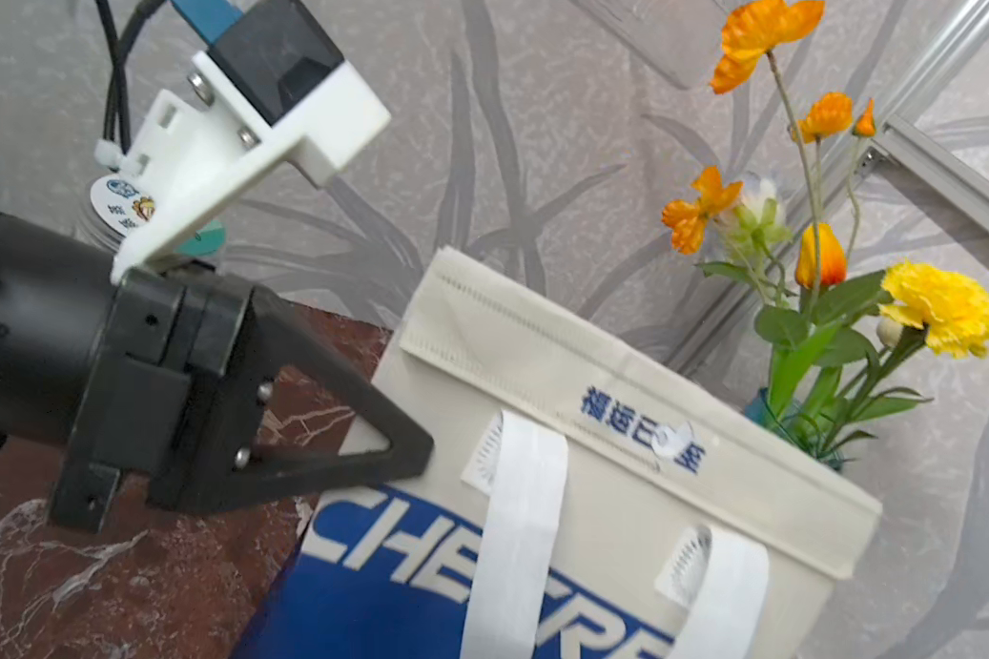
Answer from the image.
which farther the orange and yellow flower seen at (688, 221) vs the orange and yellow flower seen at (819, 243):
the orange and yellow flower seen at (688, 221)
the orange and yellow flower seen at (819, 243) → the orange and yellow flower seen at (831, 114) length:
96 millimeters
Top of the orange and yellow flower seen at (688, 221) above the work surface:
263 millimeters
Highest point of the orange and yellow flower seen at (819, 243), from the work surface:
293 millimeters
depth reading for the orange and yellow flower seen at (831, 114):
460 millimeters
